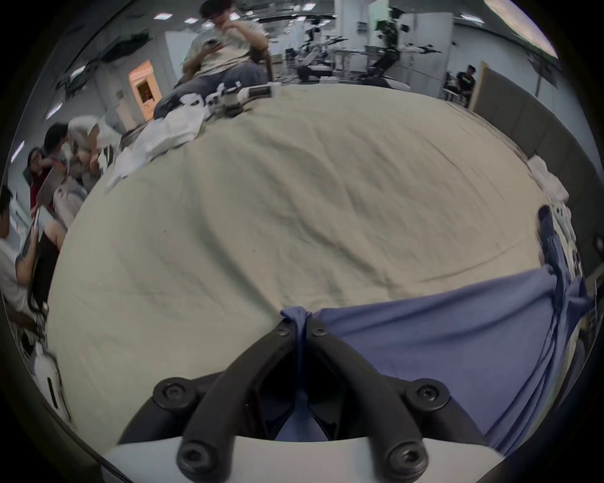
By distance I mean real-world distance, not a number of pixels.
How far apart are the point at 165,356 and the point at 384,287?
0.200 m

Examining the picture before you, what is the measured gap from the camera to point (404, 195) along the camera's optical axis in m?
0.178

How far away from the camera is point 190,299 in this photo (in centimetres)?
13.3

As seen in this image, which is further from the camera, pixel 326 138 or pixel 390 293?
pixel 326 138

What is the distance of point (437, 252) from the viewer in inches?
5.50

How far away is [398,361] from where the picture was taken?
10.1 centimetres

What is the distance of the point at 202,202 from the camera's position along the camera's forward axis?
0.633 ft

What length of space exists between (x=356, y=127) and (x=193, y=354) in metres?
0.390

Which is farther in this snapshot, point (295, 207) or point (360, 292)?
point (295, 207)

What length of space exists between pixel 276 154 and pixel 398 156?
0.586ft

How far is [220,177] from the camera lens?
0.214m

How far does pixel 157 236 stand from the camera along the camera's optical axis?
17.3 centimetres

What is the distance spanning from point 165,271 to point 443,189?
13.74 inches

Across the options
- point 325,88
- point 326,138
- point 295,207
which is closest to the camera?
point 295,207

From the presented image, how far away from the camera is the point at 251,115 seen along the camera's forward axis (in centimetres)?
34.8

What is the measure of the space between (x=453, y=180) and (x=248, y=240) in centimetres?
29.1

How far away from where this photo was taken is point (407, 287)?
127mm

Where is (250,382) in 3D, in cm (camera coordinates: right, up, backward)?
(-1.9, -5.2, -5.1)

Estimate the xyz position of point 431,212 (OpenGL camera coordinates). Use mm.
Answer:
(144, 33, -164)

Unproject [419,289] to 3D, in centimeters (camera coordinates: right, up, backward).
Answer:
(9.7, -3.9, -12.4)

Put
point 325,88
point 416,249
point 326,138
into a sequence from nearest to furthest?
point 416,249, point 326,138, point 325,88

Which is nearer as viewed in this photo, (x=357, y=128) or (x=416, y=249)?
(x=416, y=249)

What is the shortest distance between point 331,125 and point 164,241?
321 millimetres
